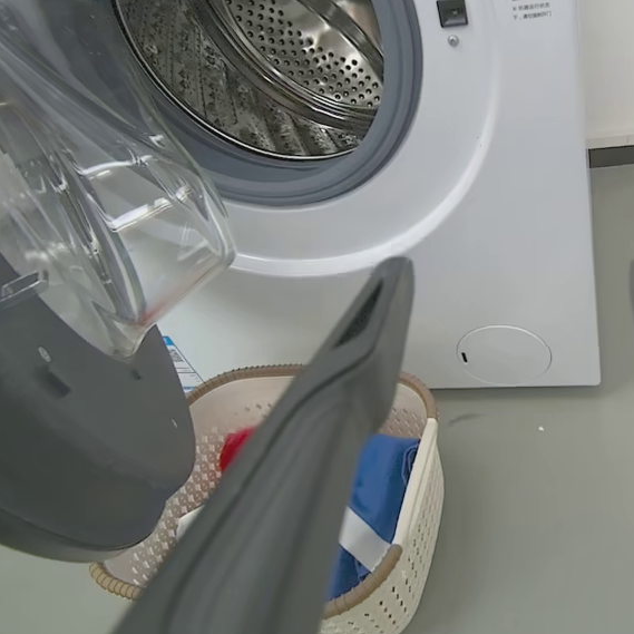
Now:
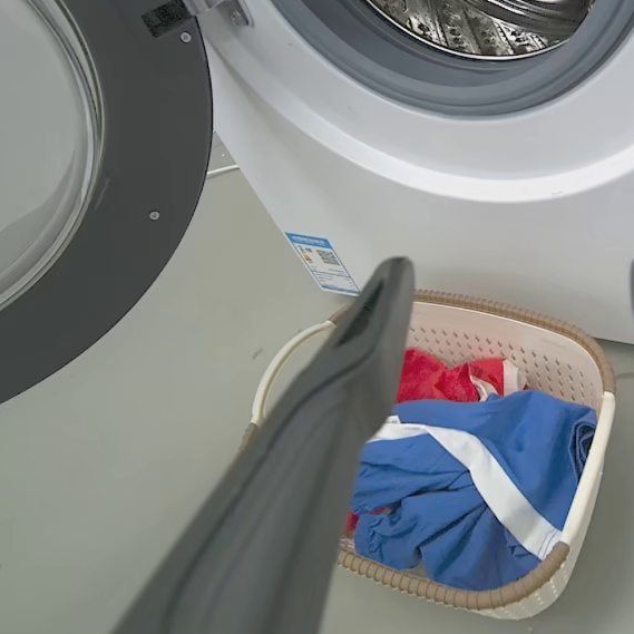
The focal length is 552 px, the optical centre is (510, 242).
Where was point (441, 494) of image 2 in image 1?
hidden
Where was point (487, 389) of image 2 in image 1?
hidden
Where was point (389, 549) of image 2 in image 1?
hidden
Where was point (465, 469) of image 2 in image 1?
hidden
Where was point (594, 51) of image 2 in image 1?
[383, 146]
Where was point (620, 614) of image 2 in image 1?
[470, 620]
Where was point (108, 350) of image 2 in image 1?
out of view
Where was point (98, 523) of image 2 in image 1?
out of view
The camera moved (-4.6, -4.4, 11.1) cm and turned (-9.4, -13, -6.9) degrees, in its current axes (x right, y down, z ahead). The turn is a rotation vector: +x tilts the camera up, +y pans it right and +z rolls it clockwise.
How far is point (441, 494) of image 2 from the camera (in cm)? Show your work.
In image 1: hidden, so can't triangulate
Depth ≈ 46.7 cm
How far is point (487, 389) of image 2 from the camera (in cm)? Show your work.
In image 1: hidden, so can't triangulate
Depth ≈ 50.4 cm
